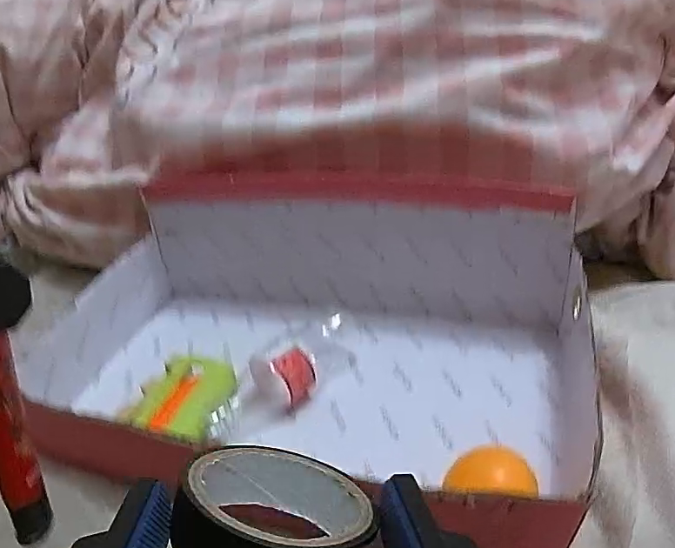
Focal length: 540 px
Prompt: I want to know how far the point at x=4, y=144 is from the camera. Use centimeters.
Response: 46.6 centimetres

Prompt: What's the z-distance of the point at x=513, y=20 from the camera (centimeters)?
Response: 29.2 centimetres

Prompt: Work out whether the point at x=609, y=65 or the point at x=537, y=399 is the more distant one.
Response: the point at x=609, y=65

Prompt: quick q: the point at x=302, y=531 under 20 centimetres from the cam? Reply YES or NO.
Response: YES

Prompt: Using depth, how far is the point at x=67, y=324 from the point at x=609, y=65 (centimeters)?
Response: 38.2 centimetres

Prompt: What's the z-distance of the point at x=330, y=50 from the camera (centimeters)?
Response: 31.7 centimetres

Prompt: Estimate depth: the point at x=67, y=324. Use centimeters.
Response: 28.7 centimetres

